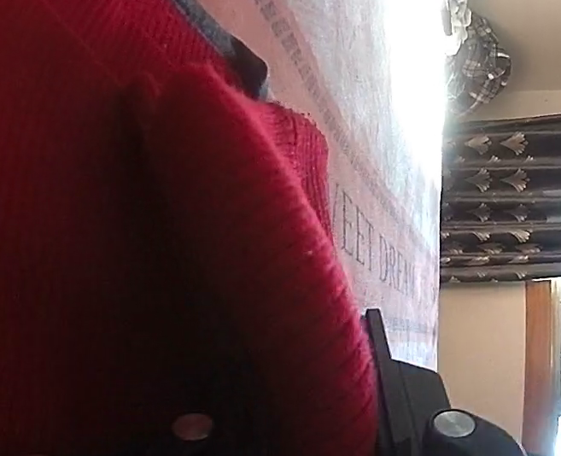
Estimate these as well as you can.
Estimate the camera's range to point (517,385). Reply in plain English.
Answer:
About 233.2 cm from the camera.
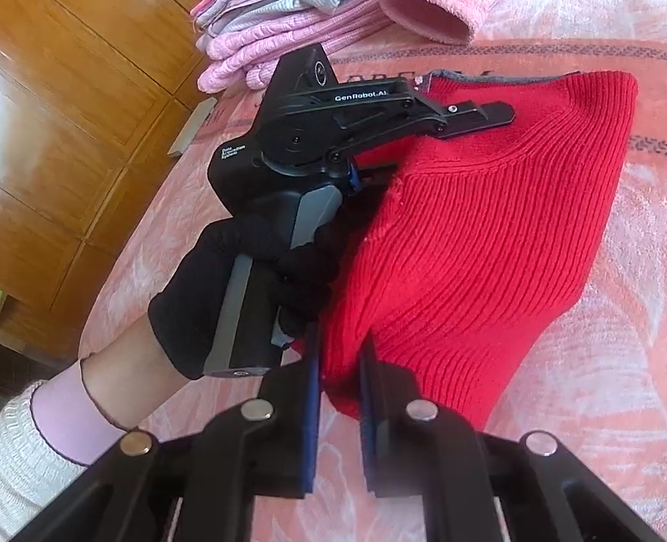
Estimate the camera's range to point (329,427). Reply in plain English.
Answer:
About 26.1 cm from the camera.
